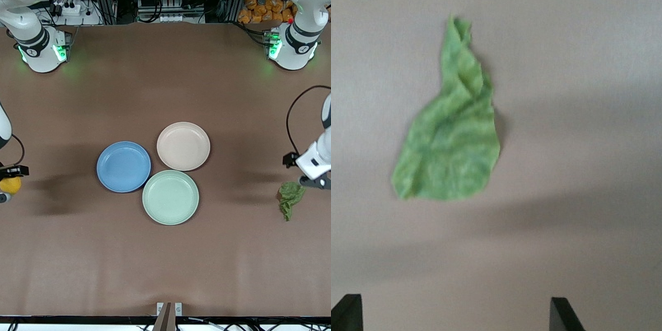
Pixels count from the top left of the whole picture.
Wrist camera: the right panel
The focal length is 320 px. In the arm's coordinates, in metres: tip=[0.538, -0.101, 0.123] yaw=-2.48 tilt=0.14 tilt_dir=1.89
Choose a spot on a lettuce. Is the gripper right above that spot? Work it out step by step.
Lettuce: at (450, 139)
Spot straight below the gripper: (472, 227)
Error right in the image ≈ -0.015 m
Error up in the image ≈ 0.081 m
Image right, in the arm's axes = (cos(yaw), sin(yaw)) = (cos(-2.48), sin(-2.48)) = (-0.789, -0.614)
Image up, in the arm's axes = (-sin(yaw), cos(yaw)) = (0.614, -0.789)
Move = error right × image right + error up × image up = -0.015 × (-0.789, -0.614) + 0.081 × (0.614, -0.789) = (0.062, -0.055) m
Goal = tip + move = (0.538, -0.101) + (0.062, -0.055) = (0.600, -0.156) m
Length of the move = √(0.062² + (-0.055)²) = 0.083 m
Lined up (within 0.02 m)? 0.083 ≥ 0.02, so no
